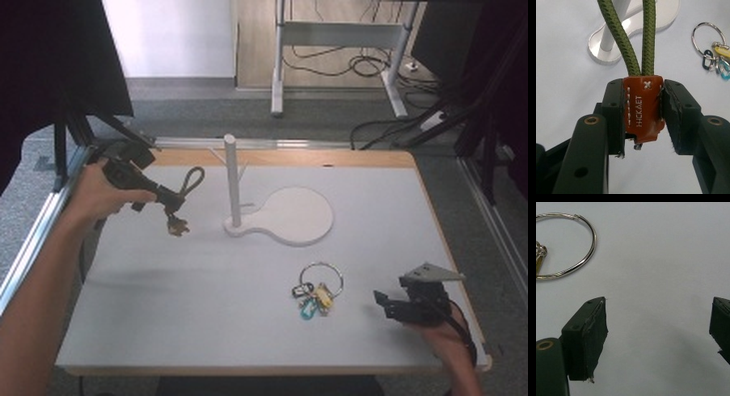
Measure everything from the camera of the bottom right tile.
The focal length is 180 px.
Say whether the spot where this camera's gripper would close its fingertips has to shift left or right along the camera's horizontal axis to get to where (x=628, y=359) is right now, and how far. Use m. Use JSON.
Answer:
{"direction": "left", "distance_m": 0.018}

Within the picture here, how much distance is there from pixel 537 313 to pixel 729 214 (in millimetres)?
214

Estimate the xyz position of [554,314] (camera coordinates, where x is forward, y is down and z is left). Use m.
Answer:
(0.139, 0.012, 0.060)

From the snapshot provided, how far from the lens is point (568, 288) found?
5.90 inches

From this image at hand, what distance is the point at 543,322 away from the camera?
0.136 m

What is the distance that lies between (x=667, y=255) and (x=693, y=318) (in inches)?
2.51

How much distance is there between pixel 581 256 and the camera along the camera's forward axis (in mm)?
166

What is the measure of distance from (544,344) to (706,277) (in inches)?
5.20

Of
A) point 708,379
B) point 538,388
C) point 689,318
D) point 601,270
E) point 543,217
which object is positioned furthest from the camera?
point 543,217

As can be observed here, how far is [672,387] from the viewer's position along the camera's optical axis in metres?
0.111

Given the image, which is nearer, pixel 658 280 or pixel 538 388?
pixel 538 388

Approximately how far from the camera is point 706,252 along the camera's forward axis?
162 millimetres

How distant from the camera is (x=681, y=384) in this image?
111 millimetres

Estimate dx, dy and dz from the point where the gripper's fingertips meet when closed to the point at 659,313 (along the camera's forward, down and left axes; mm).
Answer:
(24, 5, -5)

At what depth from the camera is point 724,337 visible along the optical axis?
81 millimetres

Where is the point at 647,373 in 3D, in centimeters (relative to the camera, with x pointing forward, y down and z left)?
(11.6, 4.9, -1.0)

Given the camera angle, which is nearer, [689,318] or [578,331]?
[578,331]

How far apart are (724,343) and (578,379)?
0.220ft

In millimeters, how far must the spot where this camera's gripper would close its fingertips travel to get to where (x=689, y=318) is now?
35

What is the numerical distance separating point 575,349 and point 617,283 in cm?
9.2

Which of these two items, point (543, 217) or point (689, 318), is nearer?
point (689, 318)

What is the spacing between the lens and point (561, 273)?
154mm

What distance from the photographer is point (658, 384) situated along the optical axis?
0.367ft

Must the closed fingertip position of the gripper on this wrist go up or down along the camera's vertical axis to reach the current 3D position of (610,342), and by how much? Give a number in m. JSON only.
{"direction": "down", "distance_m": 0.024}

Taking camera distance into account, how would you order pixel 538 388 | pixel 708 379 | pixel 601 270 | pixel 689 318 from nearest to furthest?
1. pixel 538 388
2. pixel 708 379
3. pixel 689 318
4. pixel 601 270

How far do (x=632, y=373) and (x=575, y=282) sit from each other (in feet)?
0.286

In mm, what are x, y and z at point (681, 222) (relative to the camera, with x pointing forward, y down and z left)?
(183, -81, -52)
